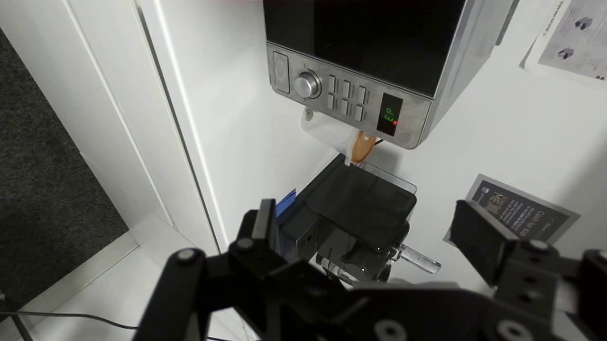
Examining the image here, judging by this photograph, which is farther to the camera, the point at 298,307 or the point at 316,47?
the point at 316,47

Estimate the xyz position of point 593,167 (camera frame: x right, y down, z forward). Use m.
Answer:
(0.601, -0.008, 0.722)

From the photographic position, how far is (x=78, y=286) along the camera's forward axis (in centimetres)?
150.9

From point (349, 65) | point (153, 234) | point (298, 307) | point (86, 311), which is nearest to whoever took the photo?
point (298, 307)

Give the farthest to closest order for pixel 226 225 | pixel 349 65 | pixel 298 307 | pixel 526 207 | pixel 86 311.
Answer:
pixel 86 311
pixel 526 207
pixel 226 225
pixel 349 65
pixel 298 307

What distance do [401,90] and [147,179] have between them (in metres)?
0.613

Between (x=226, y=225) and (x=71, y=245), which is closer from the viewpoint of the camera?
(x=226, y=225)

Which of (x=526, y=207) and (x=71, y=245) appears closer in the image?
(x=526, y=207)

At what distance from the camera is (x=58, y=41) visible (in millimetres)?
616

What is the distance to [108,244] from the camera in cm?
168.1

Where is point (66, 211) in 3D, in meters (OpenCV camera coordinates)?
(-0.987, 0.169, 1.440)

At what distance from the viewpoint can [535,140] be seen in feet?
2.494

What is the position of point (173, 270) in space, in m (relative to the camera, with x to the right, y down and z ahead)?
(-0.038, 0.029, 0.101)

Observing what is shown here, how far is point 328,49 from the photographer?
16.21 inches

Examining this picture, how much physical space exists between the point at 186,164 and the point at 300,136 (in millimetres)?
258

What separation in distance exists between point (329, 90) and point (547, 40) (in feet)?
1.559

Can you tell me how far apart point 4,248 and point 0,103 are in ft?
1.886

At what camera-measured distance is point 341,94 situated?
436 millimetres

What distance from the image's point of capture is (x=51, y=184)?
1.344 metres

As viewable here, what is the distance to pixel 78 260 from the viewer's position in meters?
1.600

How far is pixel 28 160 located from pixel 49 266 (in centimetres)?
53.0

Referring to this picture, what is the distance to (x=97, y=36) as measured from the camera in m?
0.486

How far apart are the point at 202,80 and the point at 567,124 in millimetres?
710
